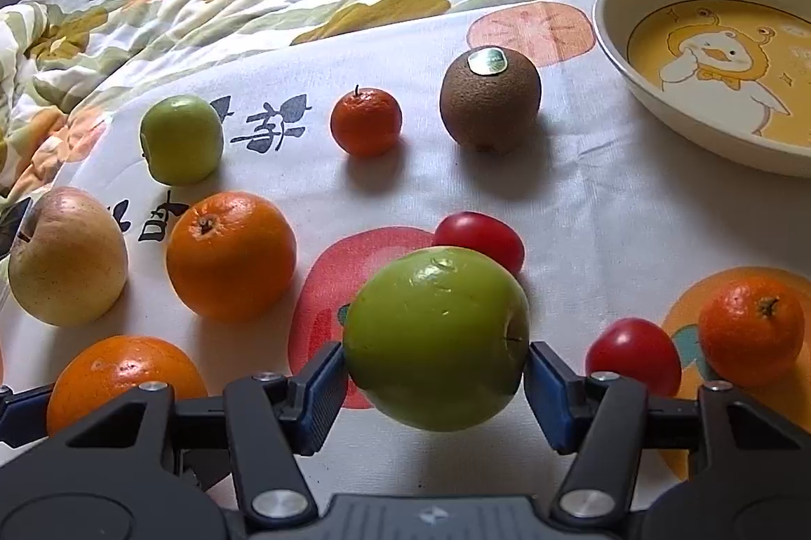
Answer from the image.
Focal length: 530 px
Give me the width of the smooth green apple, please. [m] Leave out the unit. 0.046
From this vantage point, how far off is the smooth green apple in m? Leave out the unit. 0.118
